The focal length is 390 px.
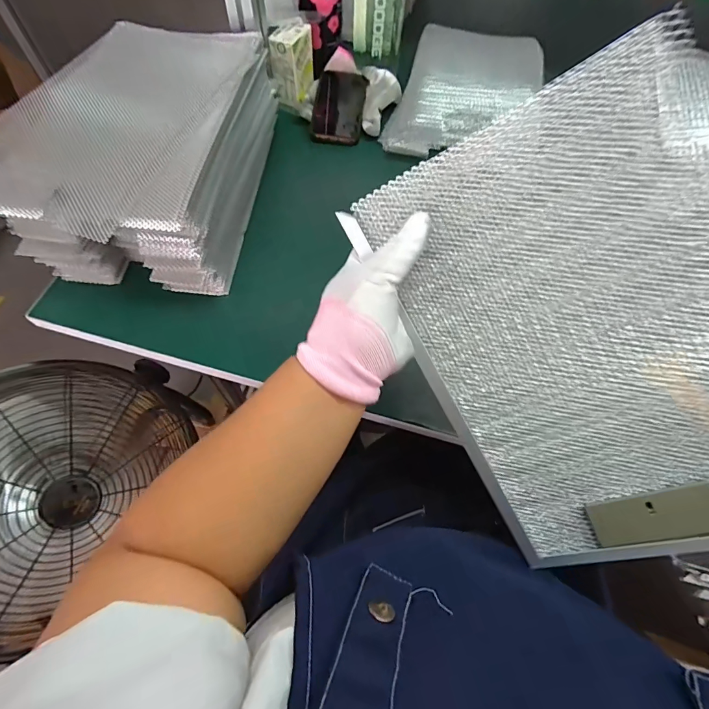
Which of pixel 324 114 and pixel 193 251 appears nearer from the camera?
pixel 193 251

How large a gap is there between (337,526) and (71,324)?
40.7 centimetres

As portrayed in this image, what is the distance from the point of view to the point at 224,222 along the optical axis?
48.5 cm

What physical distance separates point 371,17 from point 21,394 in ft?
2.916

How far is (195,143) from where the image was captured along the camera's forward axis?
44.2cm

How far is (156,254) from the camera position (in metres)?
0.430

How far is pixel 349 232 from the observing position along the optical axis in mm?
291

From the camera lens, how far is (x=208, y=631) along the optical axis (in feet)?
0.641

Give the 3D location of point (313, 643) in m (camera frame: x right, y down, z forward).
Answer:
(-0.019, 0.135, 0.183)

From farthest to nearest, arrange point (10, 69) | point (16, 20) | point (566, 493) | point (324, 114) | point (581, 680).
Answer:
point (10, 69) → point (16, 20) → point (324, 114) → point (566, 493) → point (581, 680)

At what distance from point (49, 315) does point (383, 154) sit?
1.745ft

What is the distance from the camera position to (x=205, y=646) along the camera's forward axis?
0.612 ft

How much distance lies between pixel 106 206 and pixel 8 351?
4.585ft

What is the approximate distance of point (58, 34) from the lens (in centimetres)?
137.3

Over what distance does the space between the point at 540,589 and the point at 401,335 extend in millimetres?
210

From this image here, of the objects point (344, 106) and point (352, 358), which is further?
point (344, 106)

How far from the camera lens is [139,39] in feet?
1.821

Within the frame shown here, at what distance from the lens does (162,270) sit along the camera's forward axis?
0.452 meters

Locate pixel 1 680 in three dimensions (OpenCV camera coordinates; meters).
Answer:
(-0.133, 0.123, 0.148)

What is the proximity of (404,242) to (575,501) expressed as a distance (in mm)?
243

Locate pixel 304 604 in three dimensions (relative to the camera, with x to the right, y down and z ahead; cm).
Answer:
(-2.6, 12.9, 20.2)

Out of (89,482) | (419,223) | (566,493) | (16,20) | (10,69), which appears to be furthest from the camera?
(10,69)

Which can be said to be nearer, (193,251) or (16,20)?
(193,251)
